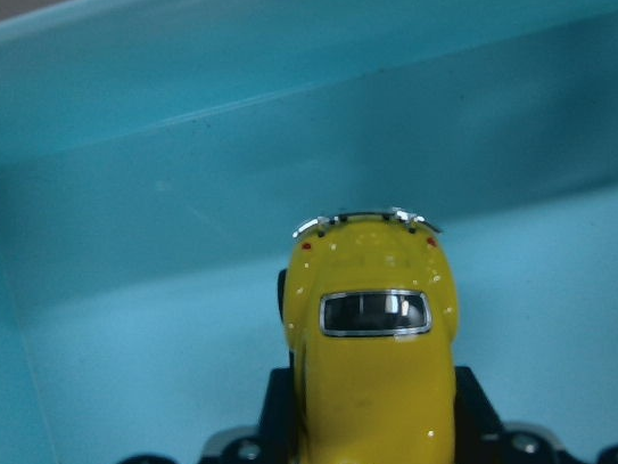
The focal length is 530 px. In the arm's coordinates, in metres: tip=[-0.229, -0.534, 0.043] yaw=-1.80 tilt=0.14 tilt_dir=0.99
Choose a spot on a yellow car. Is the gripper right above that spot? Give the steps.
Yellow car: pixel (368, 301)
Where the gripper would land: (371, 402)
Offset right in the image: about 0.002 m
Offset up in the image: about 0.036 m
Image right, in the arm's axes = (cos(yaw), sin(yaw)) = (cos(-1.80), sin(-1.80)) = (-0.227, -0.974)
Image up, in the arm's axes = (-sin(yaw), cos(yaw)) = (0.974, -0.227)
Move = offset right * image right + offset up * image up = 0.002 * (-0.227, -0.974) + 0.036 * (0.974, -0.227) = (0.035, -0.010) m
Goal = tip + move = (-0.229, -0.534) + (0.035, -0.010) = (-0.194, -0.544) m
Length of the move = sqrt(0.035^2 + (-0.010)^2) = 0.036 m
Lined up (within 0.02 m)? 0.036 >= 0.02, so no
